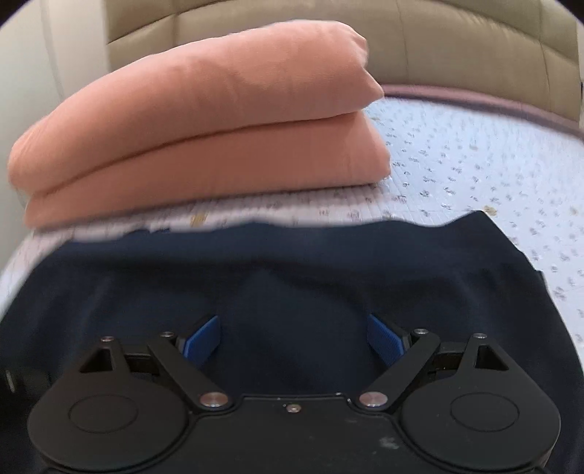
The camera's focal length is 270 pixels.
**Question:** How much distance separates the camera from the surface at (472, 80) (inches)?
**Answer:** Around 23.2 in

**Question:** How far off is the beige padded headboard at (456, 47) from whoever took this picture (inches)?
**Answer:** Around 20.8 in

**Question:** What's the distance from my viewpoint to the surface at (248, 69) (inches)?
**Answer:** Around 8.5 in

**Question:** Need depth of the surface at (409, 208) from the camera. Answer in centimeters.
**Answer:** Around 30.9 cm

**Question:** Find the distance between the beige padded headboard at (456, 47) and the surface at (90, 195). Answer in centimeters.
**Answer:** Around 99.0 cm

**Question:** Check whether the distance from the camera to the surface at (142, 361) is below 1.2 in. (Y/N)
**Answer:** N

